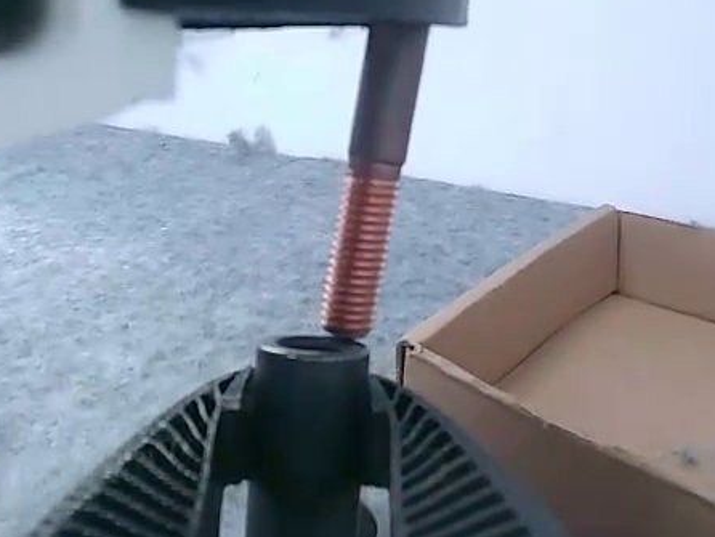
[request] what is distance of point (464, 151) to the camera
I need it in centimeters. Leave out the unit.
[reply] 50.2
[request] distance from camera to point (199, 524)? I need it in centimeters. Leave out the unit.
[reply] 9.2
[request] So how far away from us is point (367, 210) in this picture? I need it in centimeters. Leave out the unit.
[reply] 12.2
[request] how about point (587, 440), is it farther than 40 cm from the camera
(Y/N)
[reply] N
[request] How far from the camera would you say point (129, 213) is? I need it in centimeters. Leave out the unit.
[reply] 45.4
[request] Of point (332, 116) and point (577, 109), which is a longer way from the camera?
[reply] point (332, 116)
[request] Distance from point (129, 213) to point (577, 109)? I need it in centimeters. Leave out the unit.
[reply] 29.0
